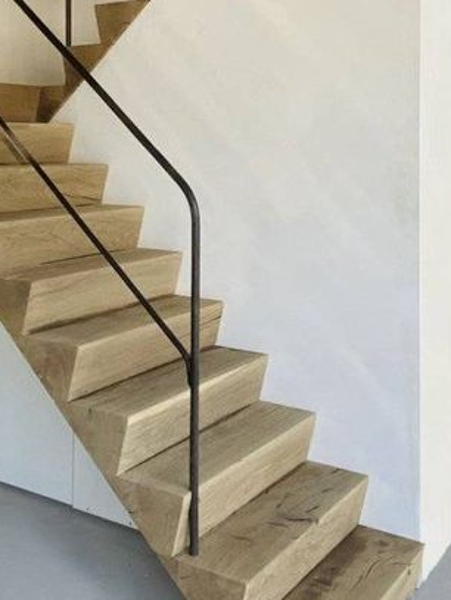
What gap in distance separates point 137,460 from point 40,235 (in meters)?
0.84

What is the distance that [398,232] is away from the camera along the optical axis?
256cm

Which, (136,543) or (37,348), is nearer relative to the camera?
(37,348)

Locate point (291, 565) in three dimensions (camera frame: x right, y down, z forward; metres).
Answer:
(0.19, 0.72, 2.42)

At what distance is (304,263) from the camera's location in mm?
2815

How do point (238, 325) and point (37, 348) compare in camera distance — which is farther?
point (238, 325)

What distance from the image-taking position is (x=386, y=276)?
262 centimetres

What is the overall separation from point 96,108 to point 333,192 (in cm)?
119

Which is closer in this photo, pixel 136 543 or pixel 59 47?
pixel 59 47

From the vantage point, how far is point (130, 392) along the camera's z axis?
8.31 ft

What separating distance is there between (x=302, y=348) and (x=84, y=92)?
1.44 m

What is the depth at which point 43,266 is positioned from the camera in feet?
9.04

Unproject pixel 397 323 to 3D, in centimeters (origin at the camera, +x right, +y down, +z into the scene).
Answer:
(56, 7, 263)

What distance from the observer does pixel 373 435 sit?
9.10 feet

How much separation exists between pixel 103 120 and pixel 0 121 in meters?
0.82

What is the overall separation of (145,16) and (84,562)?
2.01m

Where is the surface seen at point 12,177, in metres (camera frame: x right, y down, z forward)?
(-0.77, -0.45, 2.84)

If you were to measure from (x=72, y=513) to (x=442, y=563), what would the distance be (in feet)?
4.53

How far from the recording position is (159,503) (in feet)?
7.49

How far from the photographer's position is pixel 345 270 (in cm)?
271

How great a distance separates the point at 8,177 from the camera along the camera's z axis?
9.25 ft
